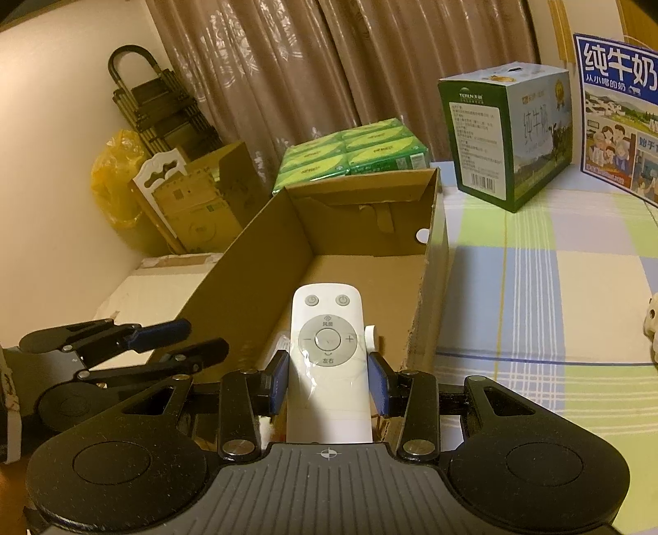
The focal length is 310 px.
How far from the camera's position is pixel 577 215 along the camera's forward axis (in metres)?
0.358

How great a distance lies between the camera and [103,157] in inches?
43.51

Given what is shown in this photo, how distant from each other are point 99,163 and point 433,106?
1.616 metres

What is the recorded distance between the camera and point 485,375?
0.264m

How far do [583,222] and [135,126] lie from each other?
1.866 m

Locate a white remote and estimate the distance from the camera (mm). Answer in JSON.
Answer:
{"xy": [329, 354], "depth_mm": 141}

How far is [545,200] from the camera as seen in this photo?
40.4 cm

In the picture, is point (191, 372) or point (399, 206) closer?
point (191, 372)

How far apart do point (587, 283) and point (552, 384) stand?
0.151 m

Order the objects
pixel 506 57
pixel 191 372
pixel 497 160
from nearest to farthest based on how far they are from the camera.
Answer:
pixel 191 372 → pixel 497 160 → pixel 506 57

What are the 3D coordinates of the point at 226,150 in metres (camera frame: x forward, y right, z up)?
(1.081, -0.403, 0.524)

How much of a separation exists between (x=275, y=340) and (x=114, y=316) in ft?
3.995

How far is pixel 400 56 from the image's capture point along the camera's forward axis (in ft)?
3.517

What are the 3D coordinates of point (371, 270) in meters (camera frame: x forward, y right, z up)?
(0.421, 0.058, 0.019)

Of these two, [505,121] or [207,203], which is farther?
[207,203]

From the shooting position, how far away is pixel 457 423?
0.228 meters

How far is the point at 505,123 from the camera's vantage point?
12.71 inches

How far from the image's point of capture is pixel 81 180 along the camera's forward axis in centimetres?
109.9
